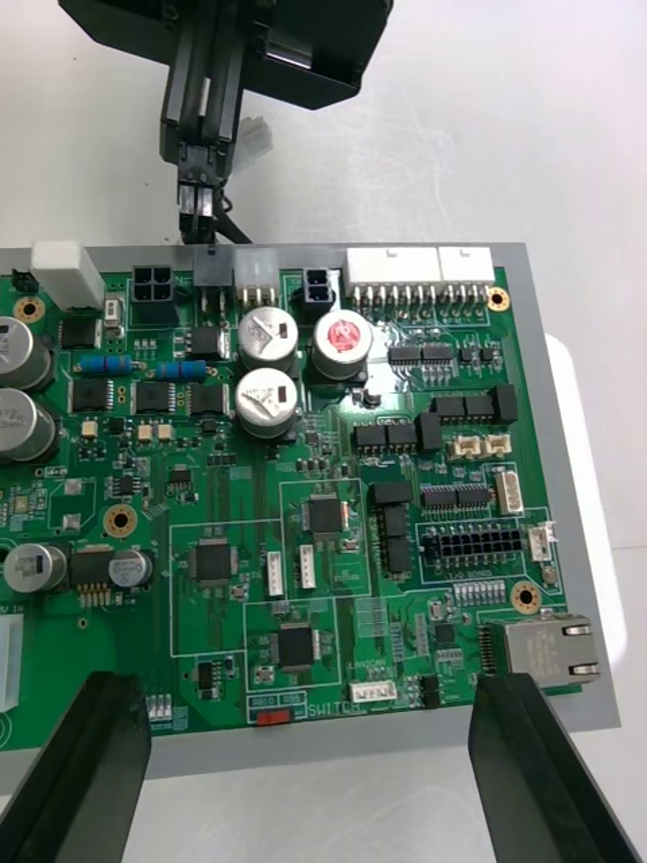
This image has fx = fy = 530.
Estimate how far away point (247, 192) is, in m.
0.369
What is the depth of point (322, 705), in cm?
14.5
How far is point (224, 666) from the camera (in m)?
0.145
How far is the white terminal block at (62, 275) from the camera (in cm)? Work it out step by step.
Real size: about 1.9 cm
Opposite edges: (34, 275), (100, 275)
Size in the image = 100 - 34 = 66 px
Depth = focal length * real size / size in the image = 530 * 1.9 / 66 = 15.3 cm
